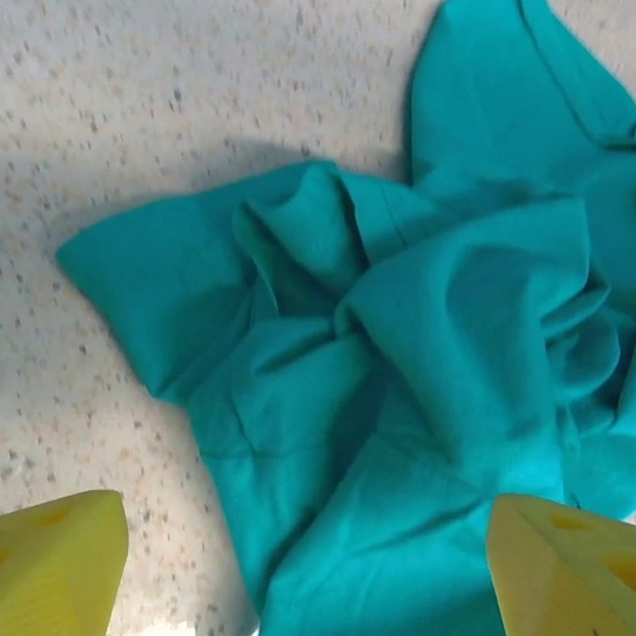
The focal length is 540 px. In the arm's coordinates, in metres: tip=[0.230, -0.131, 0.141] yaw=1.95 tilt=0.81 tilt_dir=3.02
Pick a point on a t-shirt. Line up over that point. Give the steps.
T-shirt: at (437, 366)
Going straight down, the gripper lands at: (157, 473)
Offset right in the picture ~ 0.067 m
Offset up in the picture ~ 0.036 m
Picture right, in the arm's axes = (cos(yaw), sin(yaw)) = (cos(1.95), sin(1.95)) = (-0.370, 0.929)
Picture up, in the arm's axes = (-sin(yaw), cos(yaw)) = (-0.929, -0.370)
Move = offset right * picture right + offset up * picture up = 0.067 * (-0.370, 0.929) + 0.036 * (-0.929, -0.370) = (-0.058, 0.049) m
Target = tip + move = (0.230, -0.131) + (-0.058, 0.049) = (0.172, -0.082) m
Distance to move = sqrt((-0.058)**2 + 0.049**2) = 0.076 m
Lined up already (within 0.02 m)? 0.076 >= 0.02, so no
